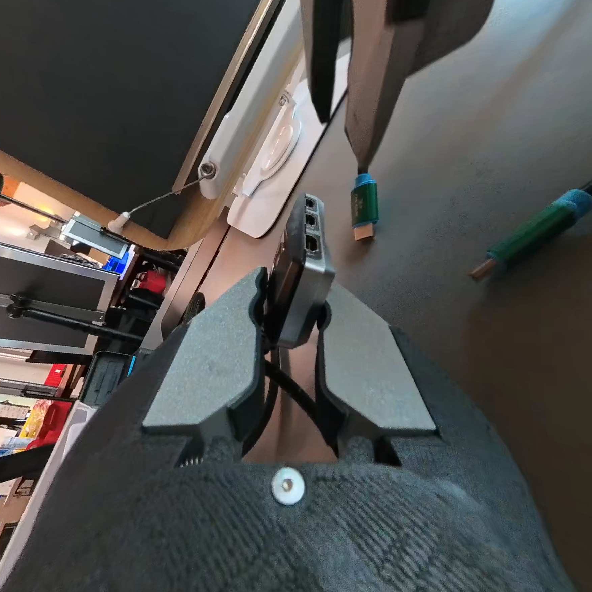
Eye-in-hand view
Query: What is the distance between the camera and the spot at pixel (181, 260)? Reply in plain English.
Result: The estimated depth of the spot at pixel (181, 260) from the camera is 257.5 cm.
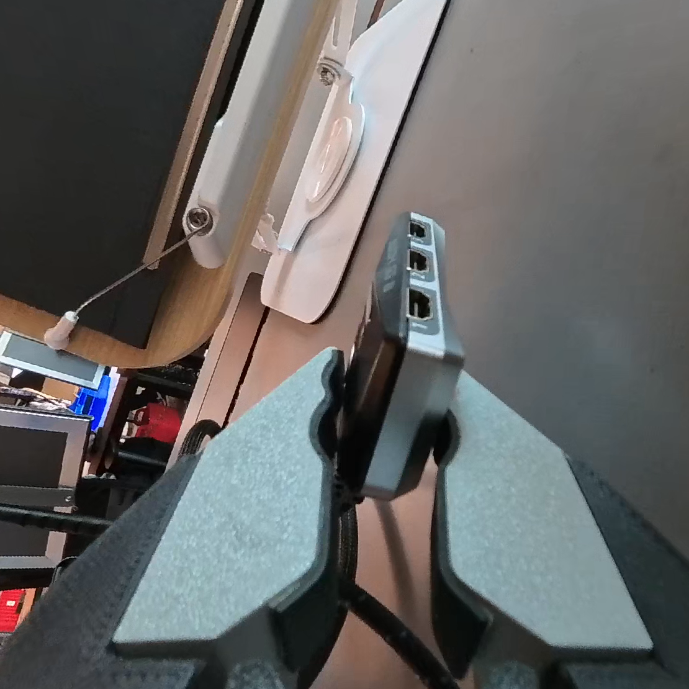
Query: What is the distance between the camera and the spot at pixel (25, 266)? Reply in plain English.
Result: The estimated depth of the spot at pixel (25, 266) from the camera is 24.3 cm.
